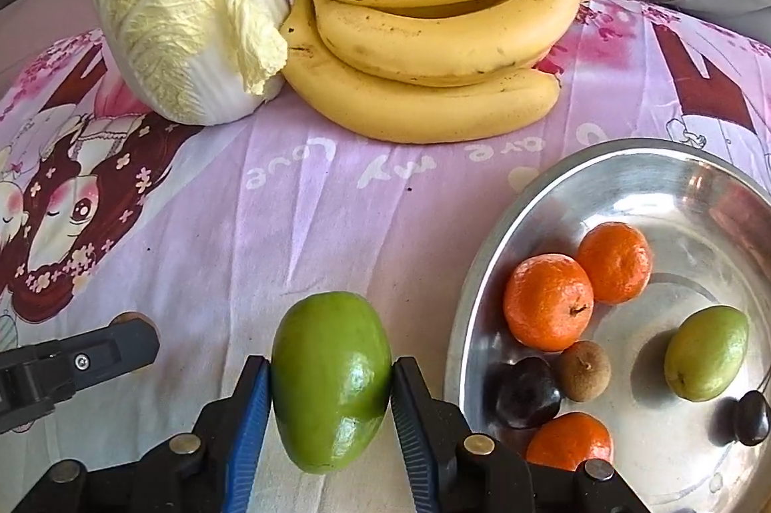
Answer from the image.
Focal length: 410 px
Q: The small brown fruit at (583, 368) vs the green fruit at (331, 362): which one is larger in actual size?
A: the green fruit
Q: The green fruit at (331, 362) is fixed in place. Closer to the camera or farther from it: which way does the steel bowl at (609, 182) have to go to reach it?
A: closer
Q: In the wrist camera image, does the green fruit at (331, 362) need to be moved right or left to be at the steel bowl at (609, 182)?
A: right
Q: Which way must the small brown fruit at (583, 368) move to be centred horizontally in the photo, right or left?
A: left
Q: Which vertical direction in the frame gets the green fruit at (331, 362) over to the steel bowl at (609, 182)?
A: up
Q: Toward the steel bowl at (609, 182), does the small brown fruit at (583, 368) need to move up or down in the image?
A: up
